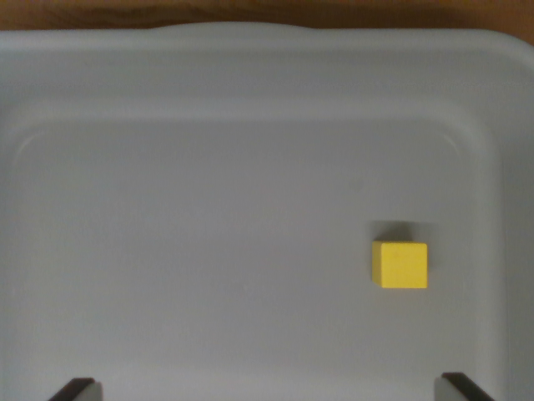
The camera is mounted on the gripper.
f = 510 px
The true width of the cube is 5.5 centimetres.
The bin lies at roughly 53.4 centimetres from the camera.
